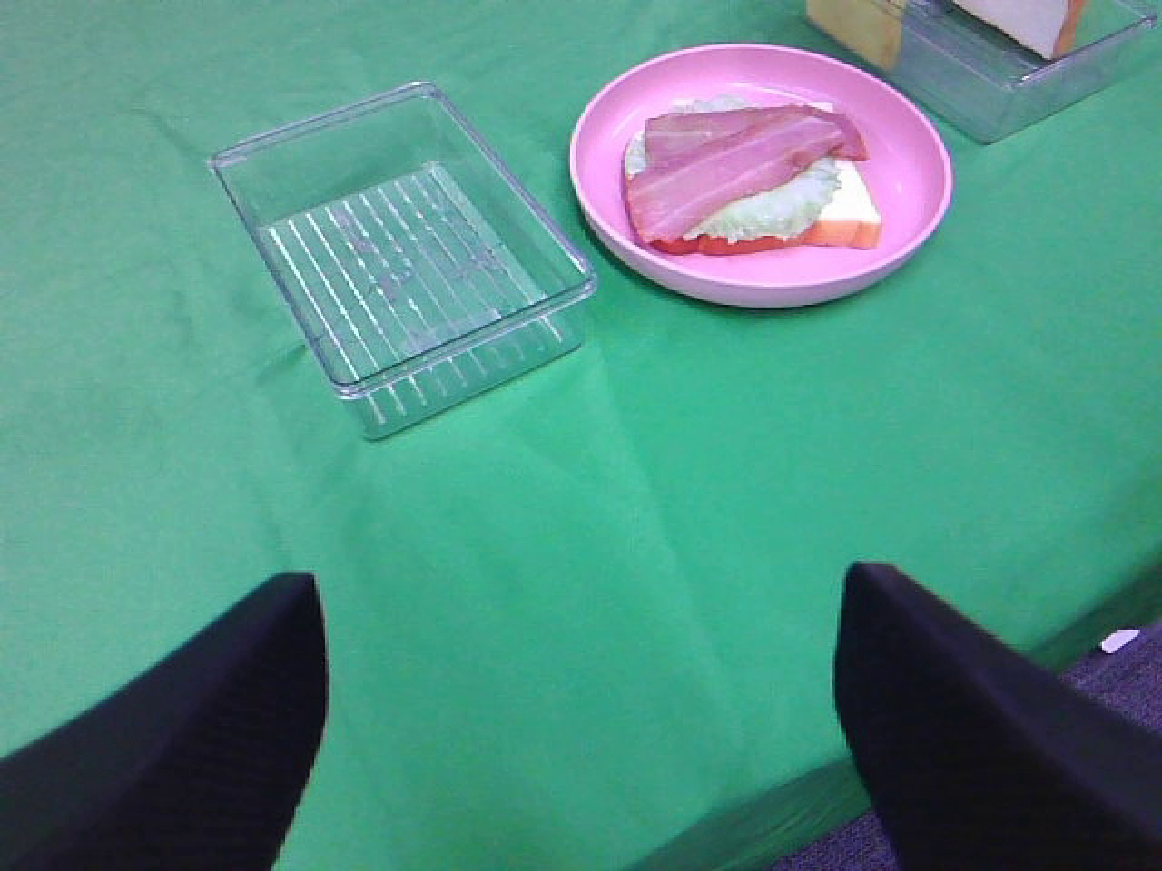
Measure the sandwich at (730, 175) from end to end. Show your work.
Actual size ≈ 13.1 cm
Endpoints: (625, 181), (857, 169)
Size in pixels = √((857 - 625)² + (181 - 169)²) = 232 px
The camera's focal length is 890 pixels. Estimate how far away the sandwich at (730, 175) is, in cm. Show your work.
Distance = focal length × actual size / size in pixels = 890 × 13.1 / 232 = 50.3 cm
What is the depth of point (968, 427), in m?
0.427
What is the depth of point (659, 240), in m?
0.482
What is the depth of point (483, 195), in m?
0.508
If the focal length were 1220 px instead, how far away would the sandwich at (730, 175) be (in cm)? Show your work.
Distance = focal length × actual size / size in pixels = 1220 × 13.1 / 232 = 68.9 cm
